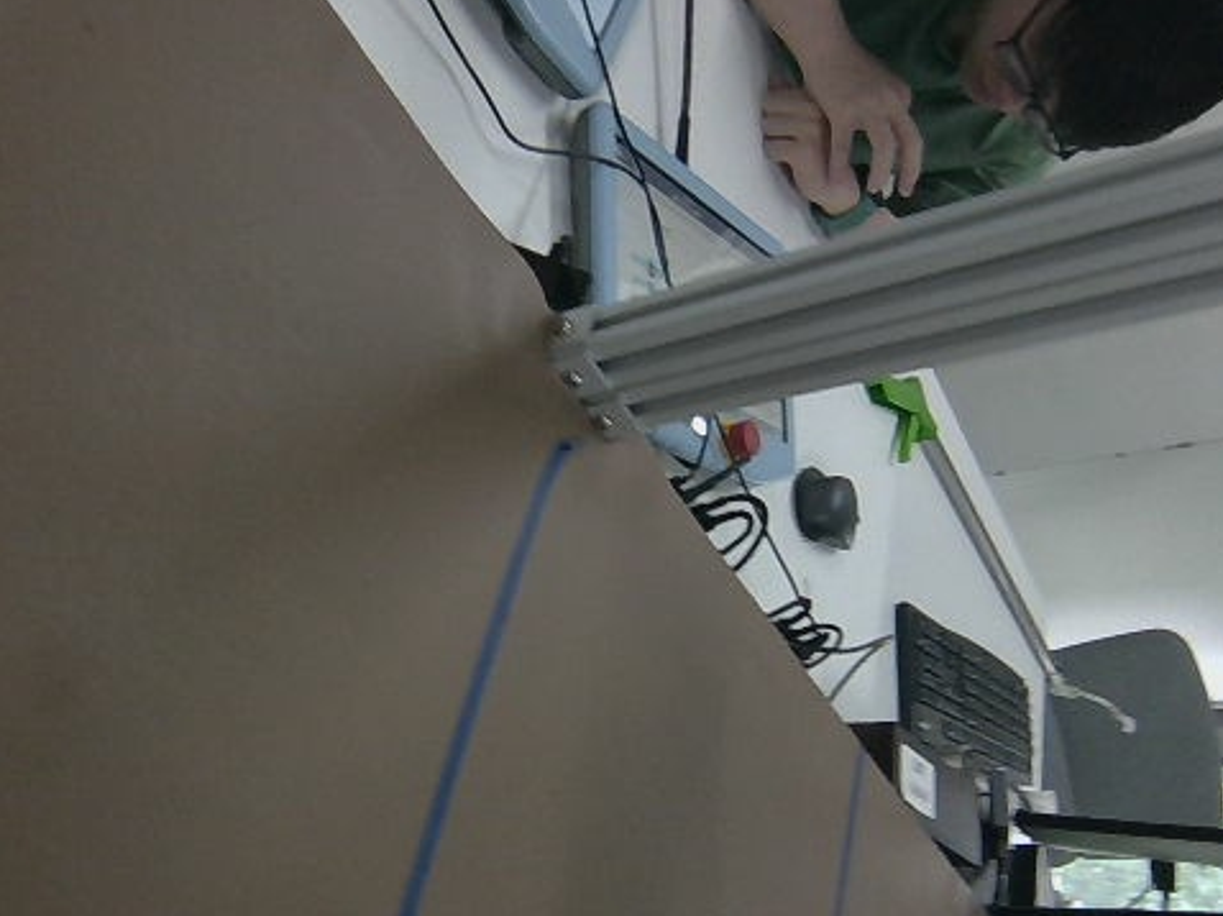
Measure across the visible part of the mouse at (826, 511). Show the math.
Actual size ≈ 6.4 cm
Edge pixels: (826, 474), (826, 543)
Size in the image = 543 − 474 = 69 px
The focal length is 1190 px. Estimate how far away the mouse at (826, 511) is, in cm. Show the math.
Distance from the camera = focal length × actual size / size in the image = 1190 × 6.4 / 69 = 110.4 cm
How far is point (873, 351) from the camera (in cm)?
52.9
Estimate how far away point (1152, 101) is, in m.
1.021
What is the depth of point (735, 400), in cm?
57.8
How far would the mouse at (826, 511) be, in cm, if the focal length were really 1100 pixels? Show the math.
Distance from the camera = focal length × actual size / size in the image = 1100 × 6.4 / 69 = 102.0 cm
